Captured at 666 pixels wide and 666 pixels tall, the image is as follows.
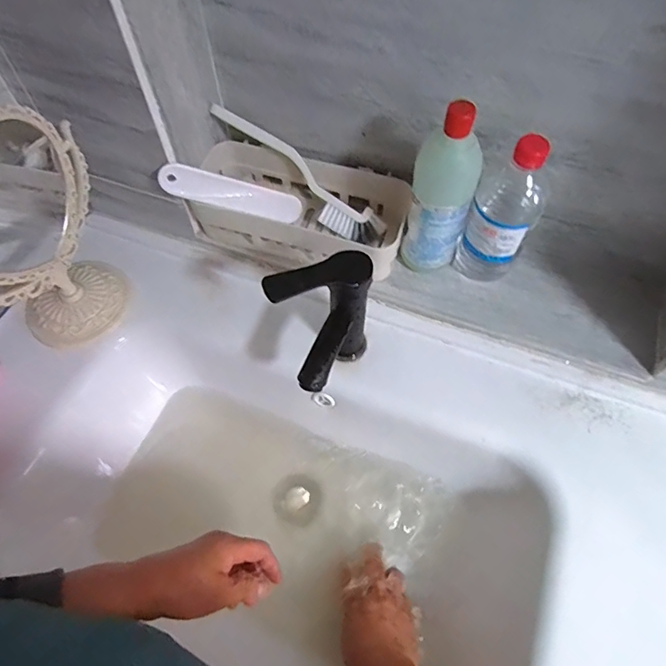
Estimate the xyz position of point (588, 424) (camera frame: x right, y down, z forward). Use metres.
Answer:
(0.277, 0.099, 0.505)

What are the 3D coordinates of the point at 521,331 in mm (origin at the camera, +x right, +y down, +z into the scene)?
(216, -2, 533)

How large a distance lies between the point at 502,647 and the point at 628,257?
0.44 metres

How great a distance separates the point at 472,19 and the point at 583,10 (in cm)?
8.4

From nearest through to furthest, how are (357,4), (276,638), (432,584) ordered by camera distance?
(357,4), (276,638), (432,584)

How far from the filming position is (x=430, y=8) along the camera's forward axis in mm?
403

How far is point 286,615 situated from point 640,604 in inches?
13.85

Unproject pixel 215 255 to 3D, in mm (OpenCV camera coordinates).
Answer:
(-156, -104, 618)

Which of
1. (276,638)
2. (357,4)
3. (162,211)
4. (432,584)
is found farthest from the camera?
(162,211)

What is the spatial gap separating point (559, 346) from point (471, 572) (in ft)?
0.88

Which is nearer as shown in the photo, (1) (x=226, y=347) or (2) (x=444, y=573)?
(2) (x=444, y=573)

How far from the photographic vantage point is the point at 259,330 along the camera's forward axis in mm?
601

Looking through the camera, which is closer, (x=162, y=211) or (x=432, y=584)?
(x=432, y=584)

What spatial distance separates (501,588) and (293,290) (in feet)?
1.26

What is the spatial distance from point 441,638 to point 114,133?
2.166 feet

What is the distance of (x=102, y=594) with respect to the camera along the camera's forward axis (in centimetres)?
35.9

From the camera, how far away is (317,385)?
0.44 meters

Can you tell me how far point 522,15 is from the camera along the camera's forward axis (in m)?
0.38

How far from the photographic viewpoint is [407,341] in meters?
0.55

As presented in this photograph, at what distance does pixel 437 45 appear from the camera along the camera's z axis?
0.42 meters

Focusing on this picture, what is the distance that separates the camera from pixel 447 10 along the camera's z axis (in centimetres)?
39.8

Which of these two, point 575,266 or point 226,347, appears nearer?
point 575,266

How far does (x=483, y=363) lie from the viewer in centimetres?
53.7
